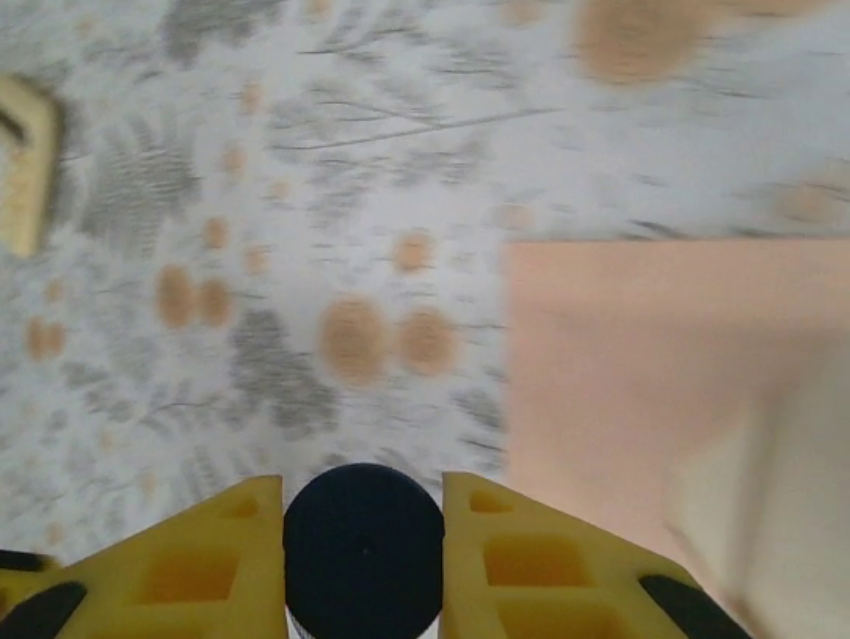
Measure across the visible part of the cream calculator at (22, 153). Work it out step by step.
Real size ≈ 14.7 cm
Edge pixels: (15, 76), (32, 254)
Apparent size = √((32 - 15)² + (254 - 76)²) = 179 px
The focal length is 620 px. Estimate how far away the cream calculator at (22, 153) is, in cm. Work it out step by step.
Depth = focal length × real size / apparent size = 620 × 14.7 / 179 = 50.9 cm
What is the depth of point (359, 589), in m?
0.087
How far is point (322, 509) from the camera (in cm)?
8.9
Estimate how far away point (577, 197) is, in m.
0.215
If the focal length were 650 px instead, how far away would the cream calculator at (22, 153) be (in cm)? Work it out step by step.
Depth = focal length × real size / apparent size = 650 × 14.7 / 179 = 53.4 cm
